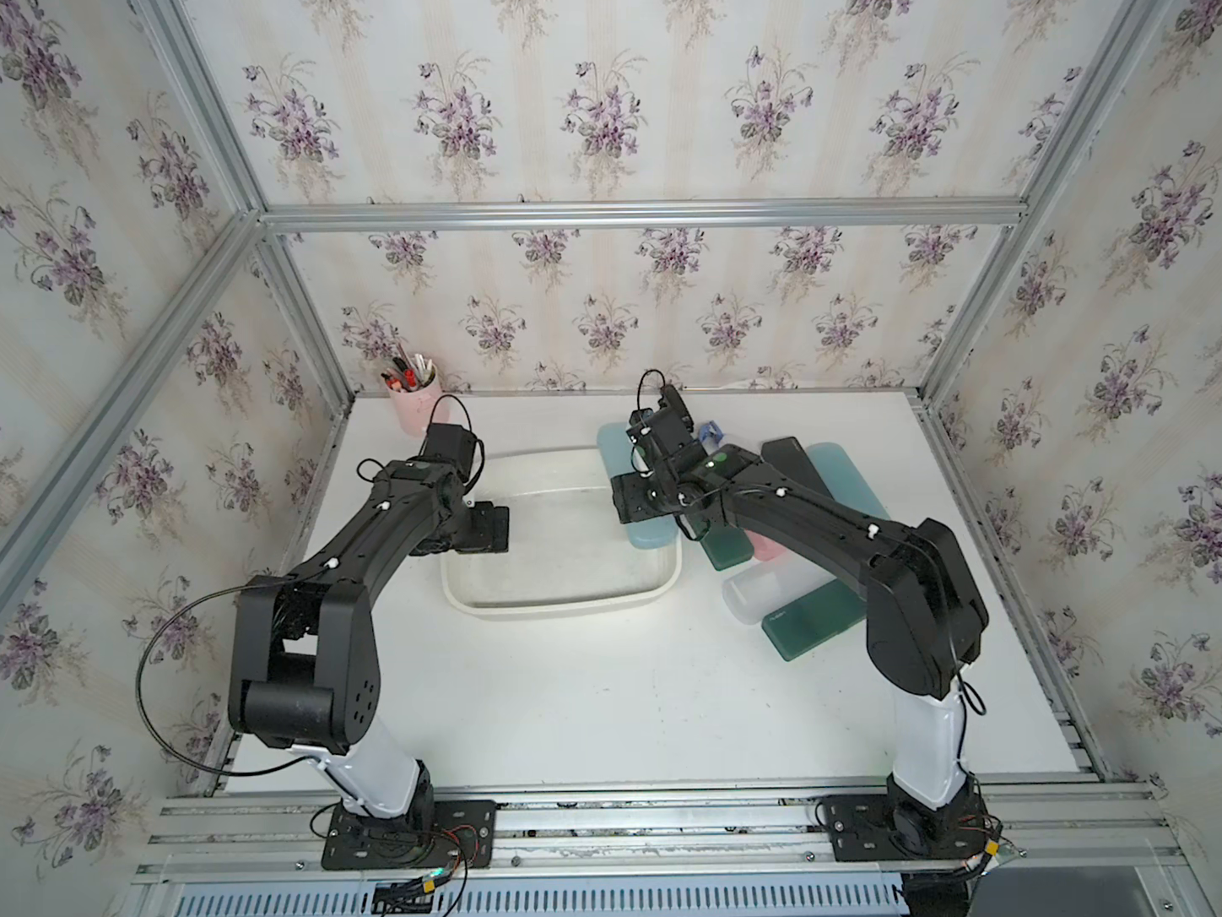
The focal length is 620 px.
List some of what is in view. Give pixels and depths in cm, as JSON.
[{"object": "pens in cup", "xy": [401, 376], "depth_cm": 109.6}, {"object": "dark green pencil case front", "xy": [797, 628], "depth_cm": 90.9}, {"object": "aluminium front rail frame", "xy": [742, 853], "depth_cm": 73.9}]
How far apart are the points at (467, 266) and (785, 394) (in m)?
0.668
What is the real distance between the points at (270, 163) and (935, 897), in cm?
130.1
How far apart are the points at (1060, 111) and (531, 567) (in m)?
1.025
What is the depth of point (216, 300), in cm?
82.9
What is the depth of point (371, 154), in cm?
91.0
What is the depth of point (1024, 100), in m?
0.870
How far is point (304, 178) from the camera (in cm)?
93.4
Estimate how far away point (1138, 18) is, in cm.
76.3
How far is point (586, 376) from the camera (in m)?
1.236
